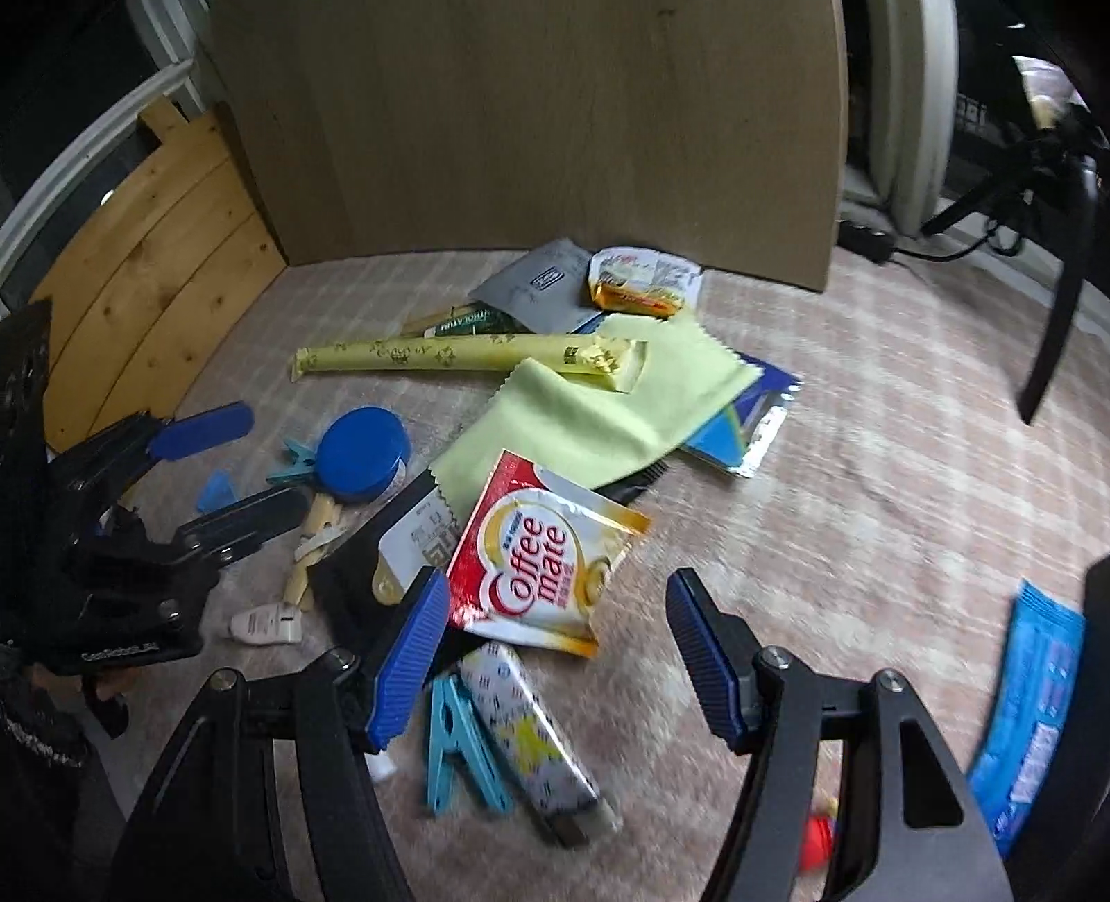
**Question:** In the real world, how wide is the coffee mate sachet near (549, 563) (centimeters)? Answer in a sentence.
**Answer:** To fit around the coffee mate sachet near (549, 563), the fingers should spread 5.1cm.

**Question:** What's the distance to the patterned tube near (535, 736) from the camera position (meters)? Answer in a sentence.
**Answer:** The camera sees the patterned tube near (535, 736) at a depth of 0.118m.

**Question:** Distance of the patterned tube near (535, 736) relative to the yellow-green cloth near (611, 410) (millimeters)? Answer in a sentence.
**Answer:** The vector from the yellow-green cloth near (611, 410) to the patterned tube near (535, 736) has a length of 124mm.

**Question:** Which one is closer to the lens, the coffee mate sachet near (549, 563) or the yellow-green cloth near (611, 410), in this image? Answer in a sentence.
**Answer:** The coffee mate sachet near (549, 563) and the yellow-green cloth near (611, 410) differ in depth, and the closer of them is the coffee mate sachet.

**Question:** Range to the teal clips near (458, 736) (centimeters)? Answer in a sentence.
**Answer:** The teal clips near (458, 736) lies at roughly 12.1cm from the camera.

